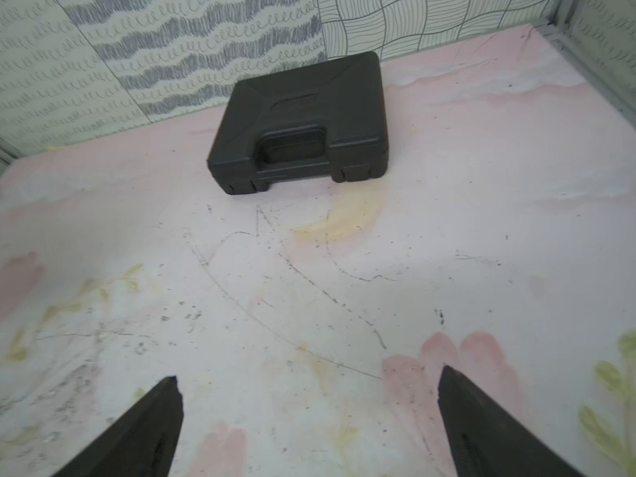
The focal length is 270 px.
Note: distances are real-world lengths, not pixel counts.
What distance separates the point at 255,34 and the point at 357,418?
1.820ft

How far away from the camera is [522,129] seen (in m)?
0.349

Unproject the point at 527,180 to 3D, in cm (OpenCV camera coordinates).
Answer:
(23.3, -6.0, 31.1)

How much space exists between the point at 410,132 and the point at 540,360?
286mm

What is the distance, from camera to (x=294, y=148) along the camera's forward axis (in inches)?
14.04

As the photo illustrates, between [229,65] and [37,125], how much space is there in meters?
0.472

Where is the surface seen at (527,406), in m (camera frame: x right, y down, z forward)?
(0.159, 0.119, 0.213)

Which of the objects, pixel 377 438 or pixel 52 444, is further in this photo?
pixel 52 444

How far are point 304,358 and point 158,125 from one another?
0.539 meters

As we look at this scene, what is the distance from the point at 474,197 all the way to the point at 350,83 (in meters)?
0.206

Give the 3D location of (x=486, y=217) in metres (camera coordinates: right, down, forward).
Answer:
(0.180, -0.021, 0.298)

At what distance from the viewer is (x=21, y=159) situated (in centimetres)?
61.7

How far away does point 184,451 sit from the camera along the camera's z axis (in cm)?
24.4

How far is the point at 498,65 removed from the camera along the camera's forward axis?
1.376 feet

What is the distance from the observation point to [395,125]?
403mm

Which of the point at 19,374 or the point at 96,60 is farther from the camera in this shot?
the point at 96,60

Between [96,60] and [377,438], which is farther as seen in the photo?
[96,60]

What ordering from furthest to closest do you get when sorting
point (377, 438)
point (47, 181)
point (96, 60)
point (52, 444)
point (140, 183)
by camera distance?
point (47, 181), point (96, 60), point (140, 183), point (52, 444), point (377, 438)

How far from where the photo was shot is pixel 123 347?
0.310 metres

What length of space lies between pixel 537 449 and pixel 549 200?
308 mm

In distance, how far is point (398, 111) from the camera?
0.416 m

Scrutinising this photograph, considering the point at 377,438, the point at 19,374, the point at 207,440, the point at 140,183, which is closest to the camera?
the point at 377,438

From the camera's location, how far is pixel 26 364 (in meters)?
0.326
